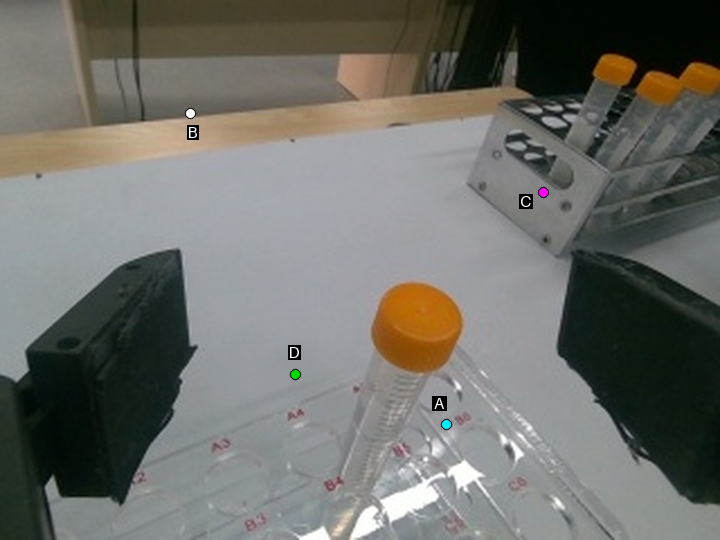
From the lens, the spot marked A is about 160 mm away.
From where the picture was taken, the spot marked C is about 362 mm away.
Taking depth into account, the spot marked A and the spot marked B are 1931 mm apart.
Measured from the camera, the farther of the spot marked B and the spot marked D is the spot marked B.
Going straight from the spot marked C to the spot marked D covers 228 mm.
